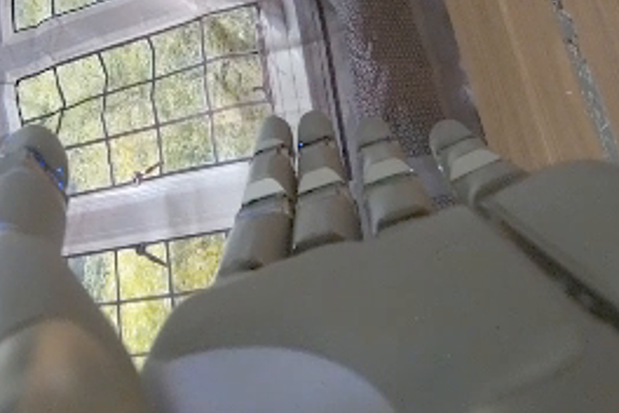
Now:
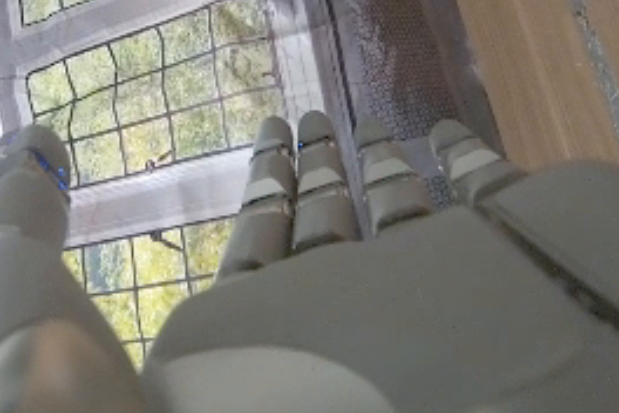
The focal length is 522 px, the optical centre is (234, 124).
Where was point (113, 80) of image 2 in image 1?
[103, 90]
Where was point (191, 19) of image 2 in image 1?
[182, 31]
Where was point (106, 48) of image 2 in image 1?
[97, 56]
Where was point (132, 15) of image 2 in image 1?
[124, 24]
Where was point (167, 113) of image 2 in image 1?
[156, 125]
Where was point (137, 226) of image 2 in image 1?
[122, 238]
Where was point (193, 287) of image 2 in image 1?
[176, 302]
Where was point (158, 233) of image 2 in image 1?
[143, 247]
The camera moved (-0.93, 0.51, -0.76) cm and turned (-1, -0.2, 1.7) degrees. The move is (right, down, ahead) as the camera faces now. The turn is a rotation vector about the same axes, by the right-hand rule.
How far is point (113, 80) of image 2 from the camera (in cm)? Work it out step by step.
Match in image 1: (103, 90)
Lens distortion: small
Corrected for the turn = (103, 90) rotated by (1, 0.2, -1.7) degrees = (104, 85)
Shift in x = 104 - 113 = -9 px, too small to triangulate
Depth ≈ 65.2 cm
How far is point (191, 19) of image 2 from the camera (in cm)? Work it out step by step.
Match in image 1: (182, 31)
Lens distortion: small, but non-square pixels can throw off triangulation
Depth ≈ 61.9 cm
